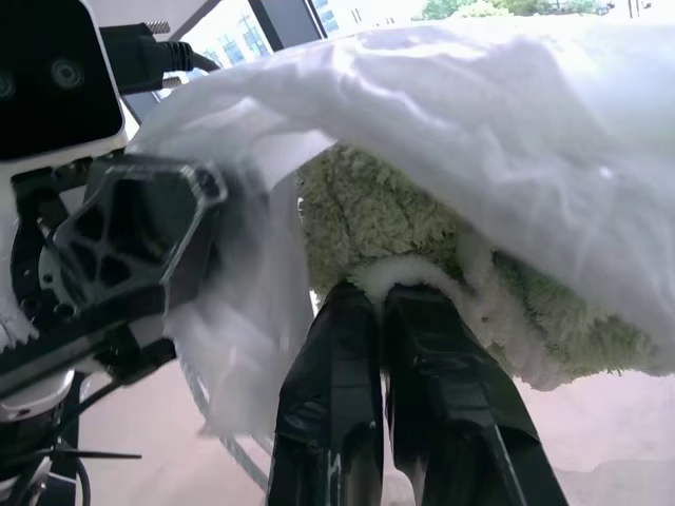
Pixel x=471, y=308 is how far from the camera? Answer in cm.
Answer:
8.4 centimeters
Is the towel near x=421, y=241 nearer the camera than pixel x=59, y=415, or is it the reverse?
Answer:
The towel near x=421, y=241
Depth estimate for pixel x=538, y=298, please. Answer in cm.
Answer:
8.5 centimeters
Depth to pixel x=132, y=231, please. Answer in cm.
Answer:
9.1 centimeters
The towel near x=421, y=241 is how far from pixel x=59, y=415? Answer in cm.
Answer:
23.7 centimeters
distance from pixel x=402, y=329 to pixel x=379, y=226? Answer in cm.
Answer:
2.2 centimeters
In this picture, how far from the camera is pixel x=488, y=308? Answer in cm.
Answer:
8.5 centimeters
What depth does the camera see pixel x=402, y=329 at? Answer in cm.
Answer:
7.0 centimeters
